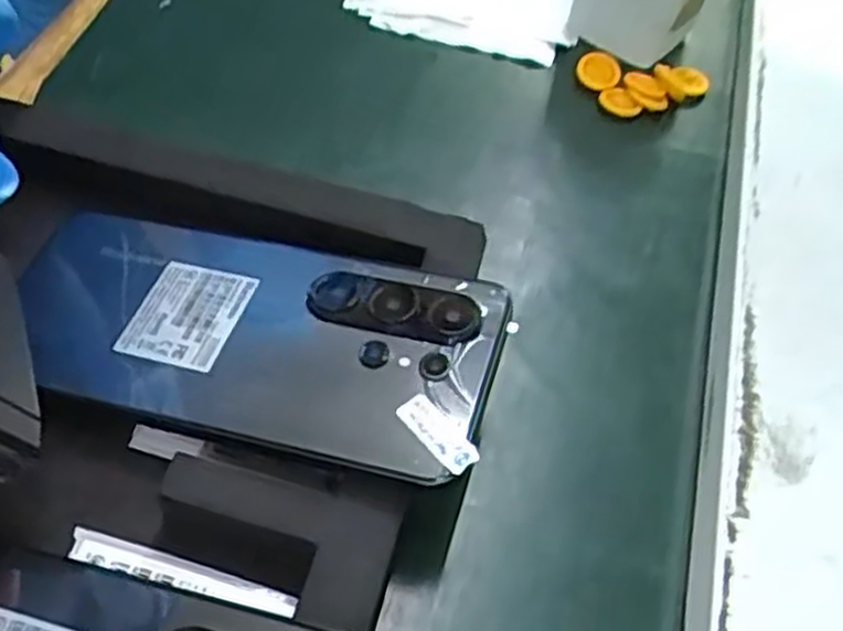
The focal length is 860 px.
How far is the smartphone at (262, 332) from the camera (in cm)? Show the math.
Opposite edges: (18, 284), (487, 389)
Physical size across the line of sight ≈ 15.7 cm
Apparent size = √((487 − 18)² + (389 − 284)²) = 481 px
Distance = focal length × physical size ÷ apparent size = 860 × 15.7 ÷ 481 = 28.1 cm
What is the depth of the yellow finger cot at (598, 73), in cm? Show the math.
Opposite edges: (574, 71), (621, 71)
Physical size across the line of sight ≈ 2.3 cm
Apparent size = 621 − 574 = 47 px
Distance = focal length × physical size ÷ apparent size = 860 × 2.3 ÷ 47 = 42.1 cm
